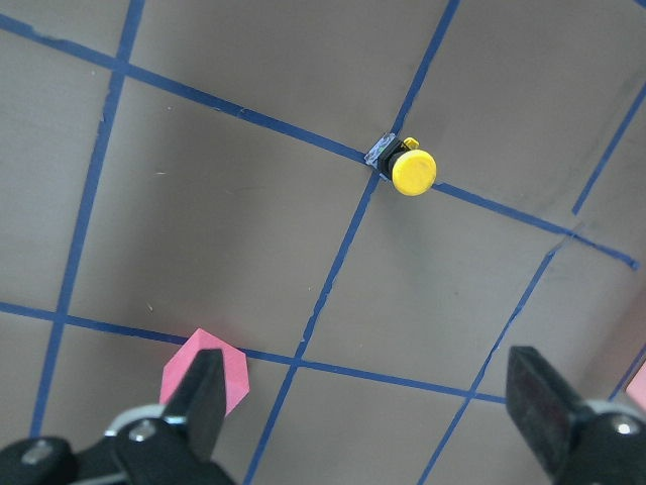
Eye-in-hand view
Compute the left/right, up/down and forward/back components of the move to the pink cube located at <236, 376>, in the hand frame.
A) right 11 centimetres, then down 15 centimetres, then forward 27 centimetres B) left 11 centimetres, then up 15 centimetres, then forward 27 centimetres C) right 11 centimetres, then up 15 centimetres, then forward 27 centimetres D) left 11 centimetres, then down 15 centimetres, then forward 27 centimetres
D)
